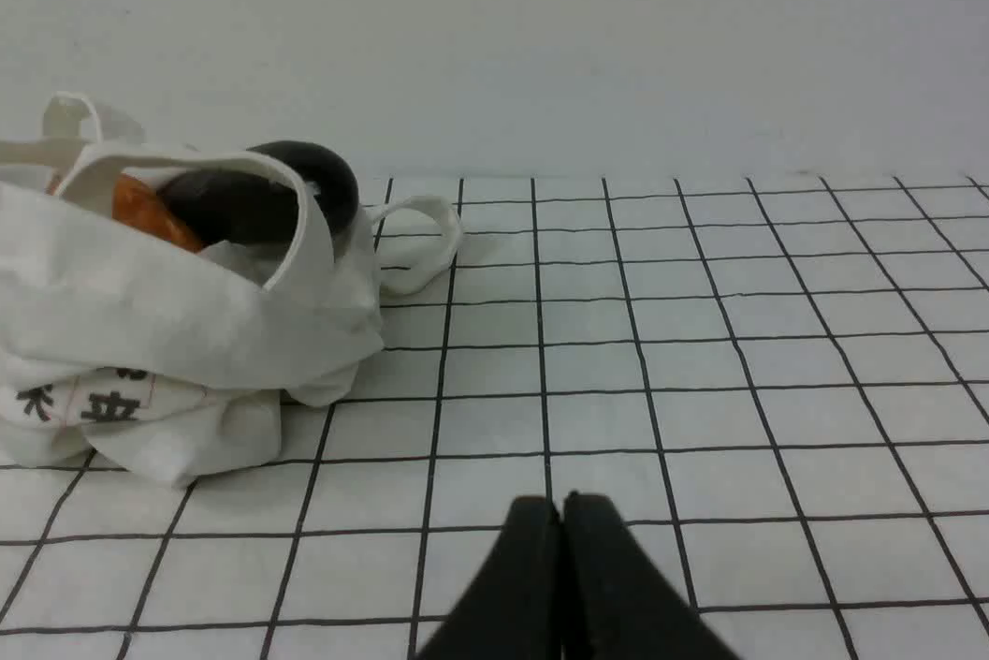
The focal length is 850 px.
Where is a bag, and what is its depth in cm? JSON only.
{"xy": [130, 343], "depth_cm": 28.1}
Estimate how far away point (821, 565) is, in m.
0.31
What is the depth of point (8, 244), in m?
0.28
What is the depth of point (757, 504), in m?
0.33
